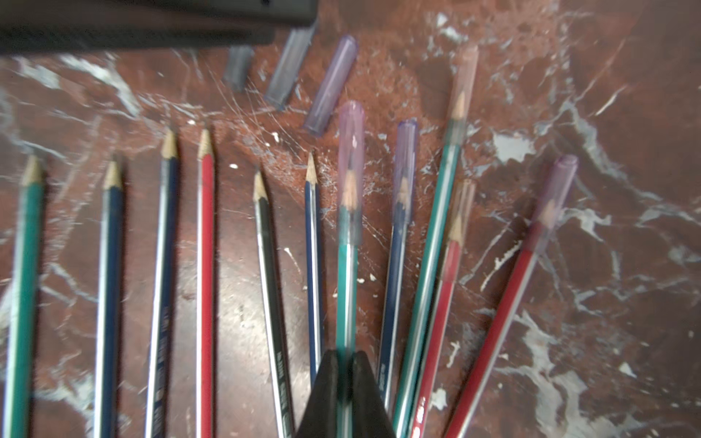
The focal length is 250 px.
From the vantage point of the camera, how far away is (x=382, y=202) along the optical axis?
12.6 centimetres

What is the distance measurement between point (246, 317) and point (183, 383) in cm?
4.5

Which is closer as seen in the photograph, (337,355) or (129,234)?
(337,355)

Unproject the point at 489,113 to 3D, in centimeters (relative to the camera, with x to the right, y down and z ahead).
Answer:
(7.4, -5.1, 12.6)

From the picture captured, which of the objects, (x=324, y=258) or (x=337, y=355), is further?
(x=324, y=258)

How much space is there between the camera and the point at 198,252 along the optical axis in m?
0.12

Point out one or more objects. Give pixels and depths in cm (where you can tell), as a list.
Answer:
- red-brown marbled bench (606, 114): 12.5 cm
- green striped pencil (347, 296)
- long thin wooden pencils (428, 265): 12.0 cm

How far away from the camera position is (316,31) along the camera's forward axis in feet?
0.42

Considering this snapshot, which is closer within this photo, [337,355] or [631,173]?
[337,355]

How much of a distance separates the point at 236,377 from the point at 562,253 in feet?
0.57

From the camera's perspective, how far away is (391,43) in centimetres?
12.7

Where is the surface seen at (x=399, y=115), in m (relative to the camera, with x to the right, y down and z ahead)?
(0.029, -0.050, 0.126)

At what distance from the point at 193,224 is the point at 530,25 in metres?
0.20

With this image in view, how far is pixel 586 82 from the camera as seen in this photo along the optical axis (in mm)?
126

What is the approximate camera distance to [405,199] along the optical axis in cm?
11.8

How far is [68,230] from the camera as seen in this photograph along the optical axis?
12.7 cm

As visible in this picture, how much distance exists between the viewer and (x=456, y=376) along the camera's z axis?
125 millimetres

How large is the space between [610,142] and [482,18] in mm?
88
